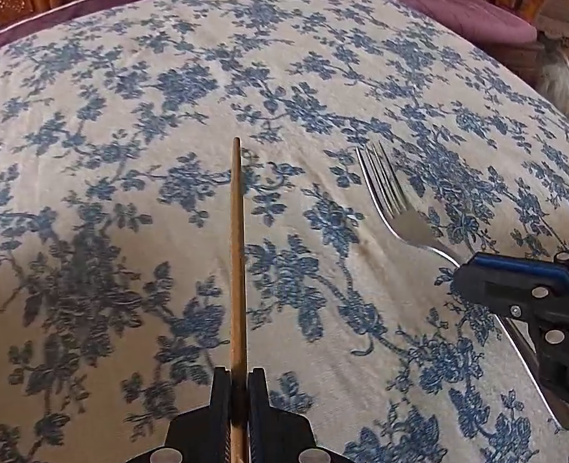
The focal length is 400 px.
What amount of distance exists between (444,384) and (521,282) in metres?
0.056

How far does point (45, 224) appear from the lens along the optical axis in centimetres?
20.3

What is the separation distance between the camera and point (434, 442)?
5.59 inches

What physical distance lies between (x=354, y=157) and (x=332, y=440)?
6.71 inches

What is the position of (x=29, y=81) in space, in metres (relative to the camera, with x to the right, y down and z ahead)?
(-0.248, -0.161, 0.323)

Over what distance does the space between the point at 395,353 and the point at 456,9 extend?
0.929m

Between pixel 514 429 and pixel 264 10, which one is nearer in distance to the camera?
pixel 514 429

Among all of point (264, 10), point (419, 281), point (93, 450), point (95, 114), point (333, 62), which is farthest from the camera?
point (264, 10)

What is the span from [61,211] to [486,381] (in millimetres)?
245

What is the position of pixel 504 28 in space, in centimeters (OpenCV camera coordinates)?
(56.1, -52.1, 80.4)

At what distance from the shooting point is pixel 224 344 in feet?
0.545

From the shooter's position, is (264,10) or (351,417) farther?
(264,10)

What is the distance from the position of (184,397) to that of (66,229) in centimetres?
12.1

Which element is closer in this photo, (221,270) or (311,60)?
(221,270)

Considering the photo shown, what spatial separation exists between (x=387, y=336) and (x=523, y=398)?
0.253 ft

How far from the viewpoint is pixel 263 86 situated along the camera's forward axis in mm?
302

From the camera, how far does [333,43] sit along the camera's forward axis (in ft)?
1.207

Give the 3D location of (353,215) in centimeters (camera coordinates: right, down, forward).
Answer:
(3.8, -0.9, 21.9)

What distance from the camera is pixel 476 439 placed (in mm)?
143

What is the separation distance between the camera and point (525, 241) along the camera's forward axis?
21.7cm

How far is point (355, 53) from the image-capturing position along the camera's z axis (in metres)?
0.356

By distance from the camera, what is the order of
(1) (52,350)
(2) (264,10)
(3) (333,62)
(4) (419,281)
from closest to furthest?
1. (1) (52,350)
2. (4) (419,281)
3. (3) (333,62)
4. (2) (264,10)

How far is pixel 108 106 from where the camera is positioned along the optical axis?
28.2 centimetres
